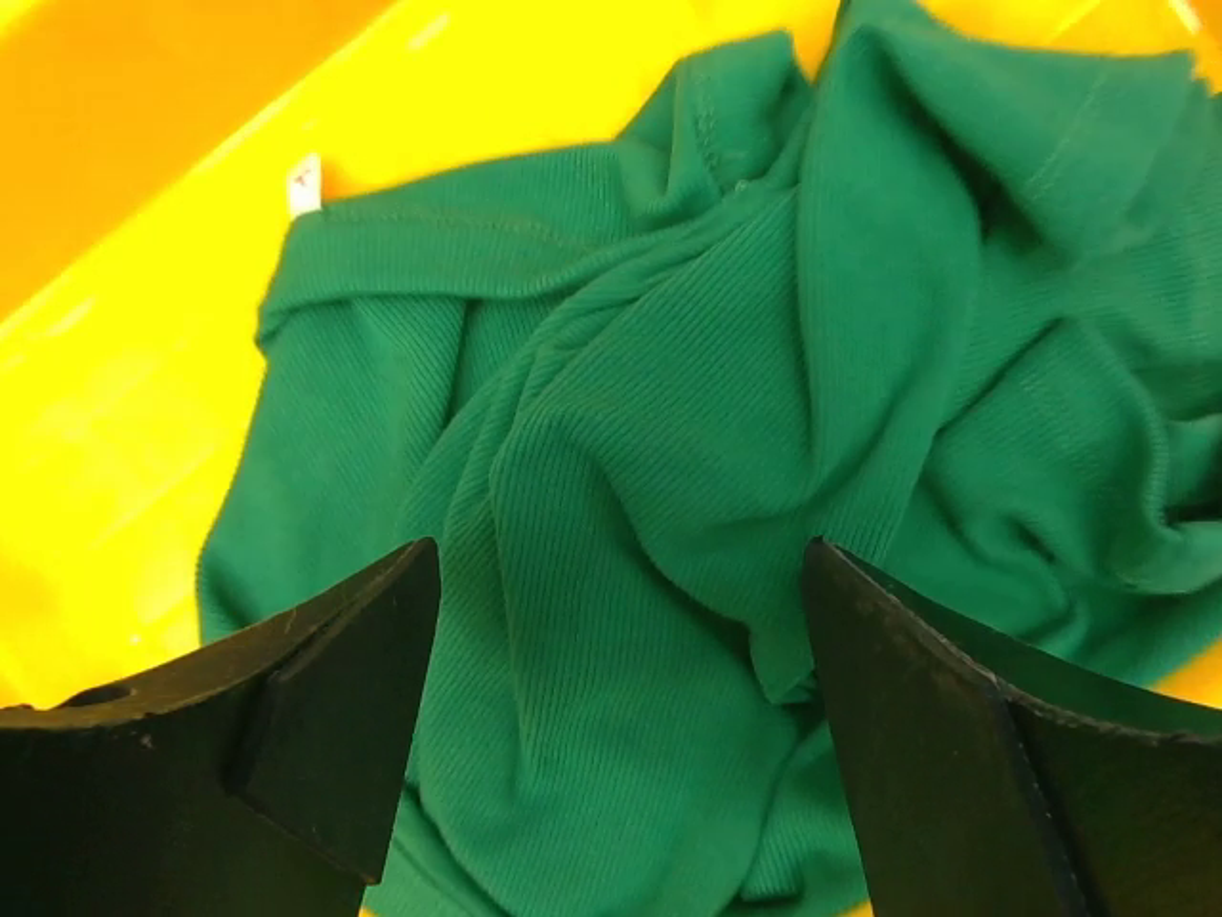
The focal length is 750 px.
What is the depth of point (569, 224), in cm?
17.4
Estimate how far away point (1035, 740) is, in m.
0.07
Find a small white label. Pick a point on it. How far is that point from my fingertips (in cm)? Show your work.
Where the fingertips would meet: at (619, 560), depth ≈ 14.9 cm
Small white label: at (308, 172), depth ≈ 18.3 cm
Forward = object depth − fingertip depth = 18.3 − 14.9 = 3.4 cm
Right of the fingertips ≈ -7.7 cm
Down from the fingertips ≈ -9.1 cm
Straight-line distance = √(forward² + right² + down²) = √(3.4² + (-7.7)² + (-9.1)²) = 12.4 cm
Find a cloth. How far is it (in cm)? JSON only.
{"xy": [888, 310], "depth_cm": 14.9}
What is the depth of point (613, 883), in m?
0.16
